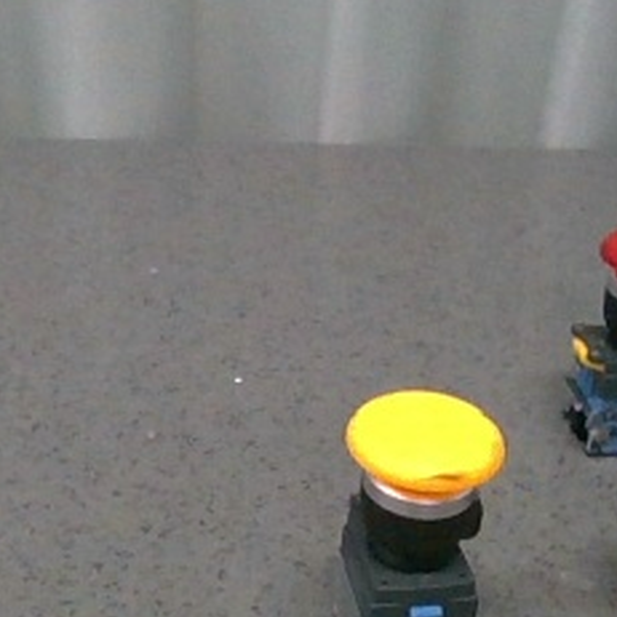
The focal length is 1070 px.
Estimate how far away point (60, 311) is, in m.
0.472
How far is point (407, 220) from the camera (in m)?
0.573
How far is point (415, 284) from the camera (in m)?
0.501
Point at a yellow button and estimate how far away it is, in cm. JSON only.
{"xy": [420, 442], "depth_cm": 25.7}
